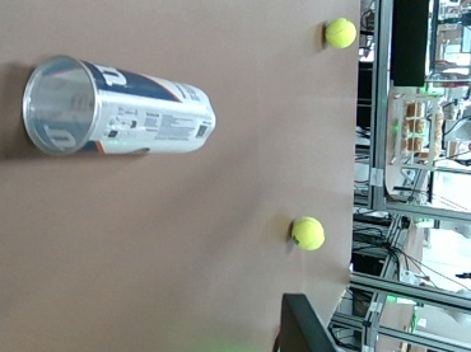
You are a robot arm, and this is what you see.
the can near 93,123 observed depth: 39 cm.
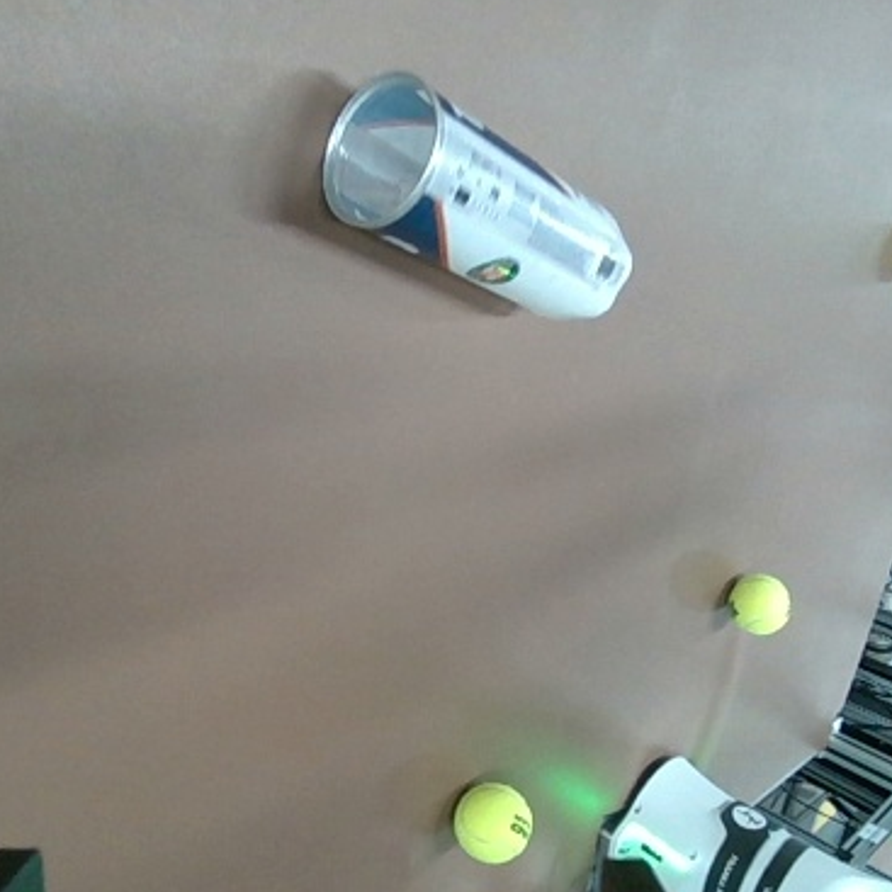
the can near 414,173 observed depth: 48 cm.
